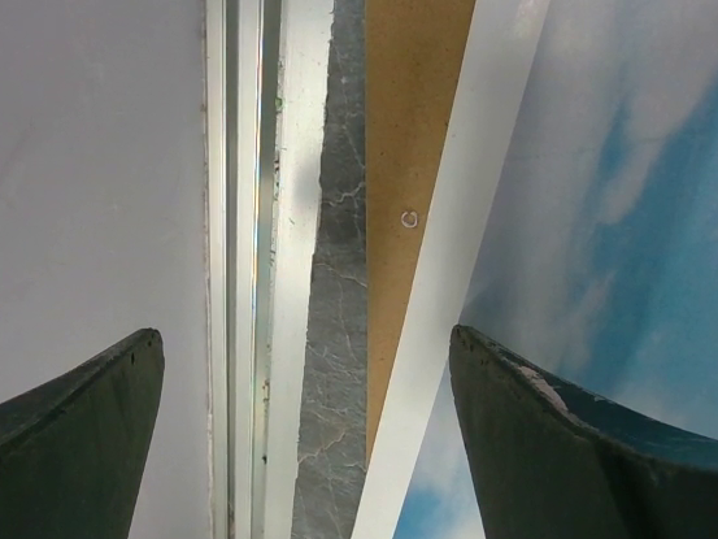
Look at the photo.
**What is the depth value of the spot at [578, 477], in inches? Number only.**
3.2

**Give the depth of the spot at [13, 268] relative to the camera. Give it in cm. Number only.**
17.4

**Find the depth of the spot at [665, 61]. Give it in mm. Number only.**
112

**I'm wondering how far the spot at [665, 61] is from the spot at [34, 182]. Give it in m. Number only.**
0.174

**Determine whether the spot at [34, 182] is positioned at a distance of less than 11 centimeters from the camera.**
no

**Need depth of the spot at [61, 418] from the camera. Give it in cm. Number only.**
8.4

